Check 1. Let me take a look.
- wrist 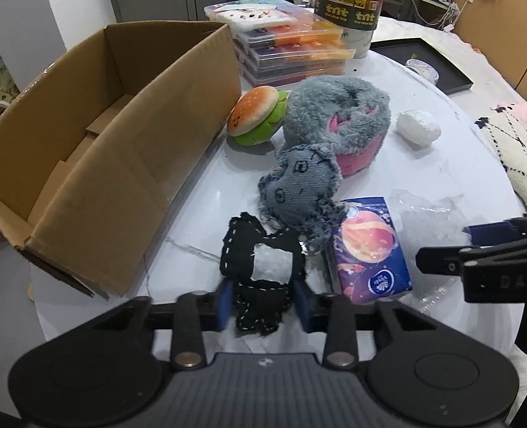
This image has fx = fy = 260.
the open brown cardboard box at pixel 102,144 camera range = 10.1 cm.
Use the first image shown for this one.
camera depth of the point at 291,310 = 15.6 cm.
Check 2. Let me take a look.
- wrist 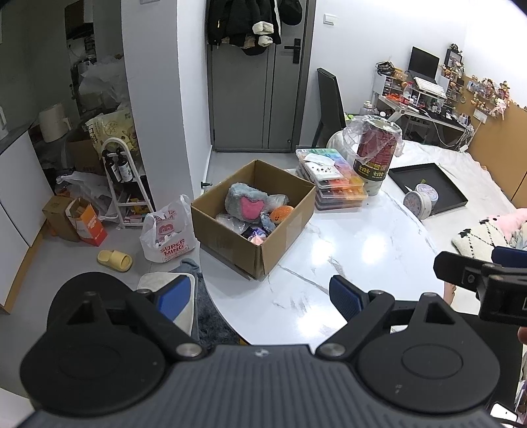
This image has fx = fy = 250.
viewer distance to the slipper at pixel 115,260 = 115.2 cm.
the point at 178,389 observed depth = 4.3 cm.
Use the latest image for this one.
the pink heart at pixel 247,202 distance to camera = 45.6 cm.
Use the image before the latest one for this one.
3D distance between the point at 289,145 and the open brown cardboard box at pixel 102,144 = 12.7 cm.
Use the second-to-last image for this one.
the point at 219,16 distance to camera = 25.4 cm.
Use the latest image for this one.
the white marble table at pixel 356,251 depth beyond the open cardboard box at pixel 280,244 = 6.6 cm.
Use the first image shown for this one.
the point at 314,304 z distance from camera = 10.4 cm.
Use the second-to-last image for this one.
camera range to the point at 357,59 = 32.4 cm.
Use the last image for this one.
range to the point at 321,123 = 190.3 cm.
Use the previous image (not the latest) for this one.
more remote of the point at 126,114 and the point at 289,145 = The point at 289,145.
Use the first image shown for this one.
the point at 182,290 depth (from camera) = 16.3 cm.
